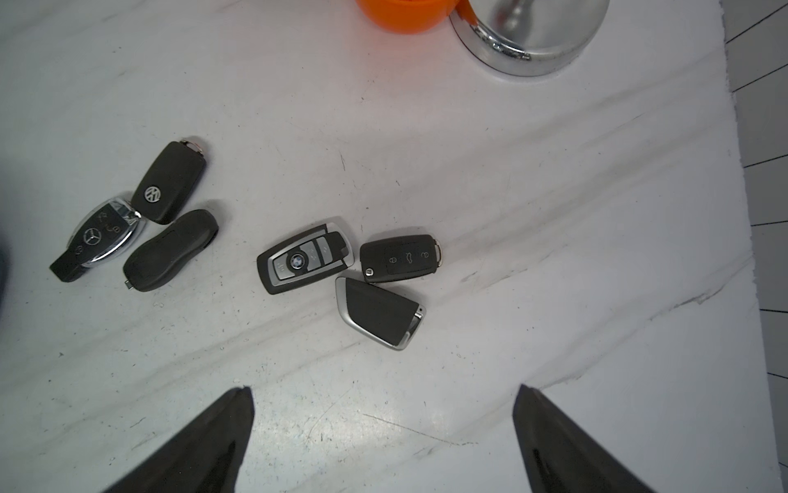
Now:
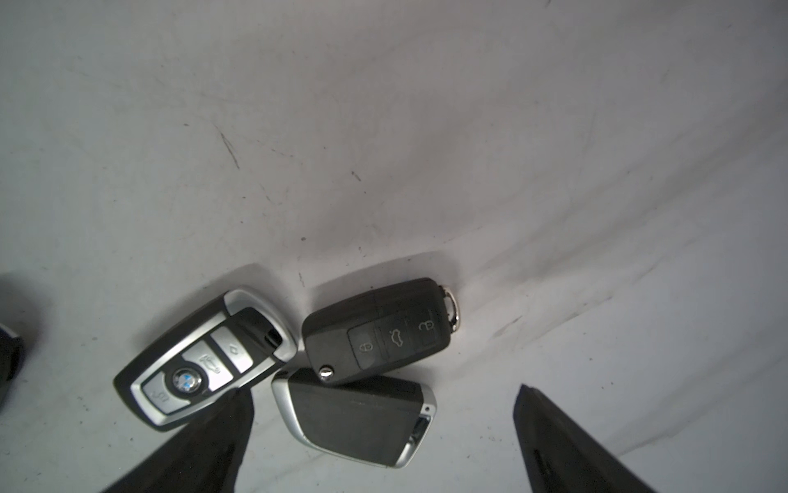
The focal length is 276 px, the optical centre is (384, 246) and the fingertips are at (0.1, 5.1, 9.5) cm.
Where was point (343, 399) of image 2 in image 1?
[375, 293]
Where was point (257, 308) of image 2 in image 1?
[340, 233]
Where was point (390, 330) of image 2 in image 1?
[406, 252]
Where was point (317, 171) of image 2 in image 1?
[380, 178]
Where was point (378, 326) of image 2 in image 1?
[400, 249]
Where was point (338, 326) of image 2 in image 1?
[380, 245]
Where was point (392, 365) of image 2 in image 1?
[405, 274]
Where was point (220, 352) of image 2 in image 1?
[318, 250]
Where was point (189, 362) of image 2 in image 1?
[302, 251]
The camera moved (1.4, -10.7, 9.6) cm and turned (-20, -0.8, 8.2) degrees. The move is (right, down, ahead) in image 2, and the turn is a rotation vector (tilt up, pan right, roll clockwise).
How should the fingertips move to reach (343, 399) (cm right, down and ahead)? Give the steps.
In image 1: (375, 293)
Lens distortion: small
Without the rotation = (375, 293) rotated by (20, 0.8, -8.2) degrees = (379, 197)
Shift in y = 197 − 399 = -202 px
Pixels from centre = 197 − 246 = -49 px
Depth = (focal length × move down − pixels from centre × move ahead) / shift = (276 × (-10.7) − (-49) × 9.6) / (-202) = (-2953.2 − (-470.4)) / (-202) = -2482.8 / (-202) = 12.3 cm
Right of the camera ≈ -1.8 cm
Down from the camera ≈ 6.3 cm
From the fingertips = (right, down, depth) − fingertips = (-1.8, 6.3, 12.3) − (0.1, 5.1, 9.5) = (-1.9, 1.2, 2.8) cm
Between the fingers? no
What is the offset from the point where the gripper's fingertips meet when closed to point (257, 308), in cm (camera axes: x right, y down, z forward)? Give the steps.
In image 1: (340, 233)
Lens distortion: small
Without the rotation = (340, 233) rotated by (20, 0.8, -8.2) degrees = (332, 138)
Shift in y = 138 − 308 = -170 px
Pixels from centre = 138 − 246 = -108 px
Depth = (focal length × move down − pixels from centre × move ahead) / shift = (276 × (-10.7) − (-108) × 9.6) / (-170) = (-2953.2 − (-1036.8)) / (-170) = -1916.4 / (-170) = 11.3 cm
Right of the camera ≈ -5.1 cm
Down from the camera ≈ 2.3 cm
From the fingertips = (right, down, depth) − fingertips = (-5.1, 2.3, 11.3) − (0.1, 5.1, 9.5) = (-5.2, -2.8, 1.8) cm
Between the fingers? no
